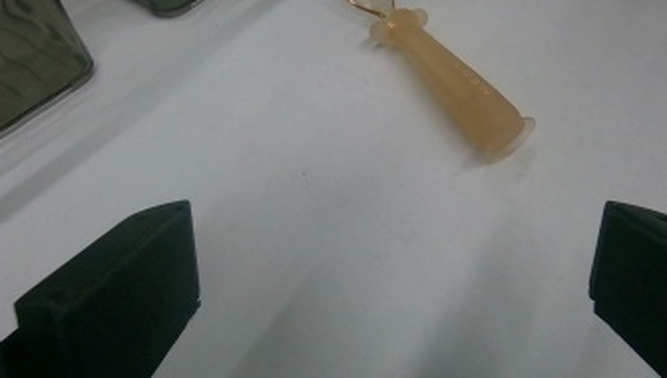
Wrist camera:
Seen from the camera, point <257, 68> lies at a depth of 0.182 m.
The segment joining point <632, 28> and point <598, 70> has a length of 0.042 m.
The direct distance between point <190, 188> and point <130, 205> works out to 0.020 m.
Ranking point <190, 188> and point <598, 70> by depth, the farther comes out as point <598, 70>.
